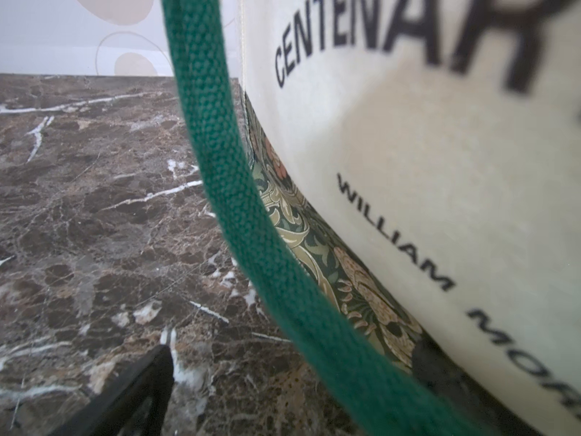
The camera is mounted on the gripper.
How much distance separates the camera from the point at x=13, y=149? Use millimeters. It's 231 millimeters away.
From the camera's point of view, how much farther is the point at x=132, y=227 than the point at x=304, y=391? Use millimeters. It's 52 millimeters deeper.
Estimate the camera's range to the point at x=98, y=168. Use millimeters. I'd estimate 229 millimeters.
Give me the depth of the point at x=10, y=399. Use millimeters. Roughly 129 millimeters from the viewpoint.
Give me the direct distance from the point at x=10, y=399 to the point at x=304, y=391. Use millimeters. I'd say 156 millimeters.
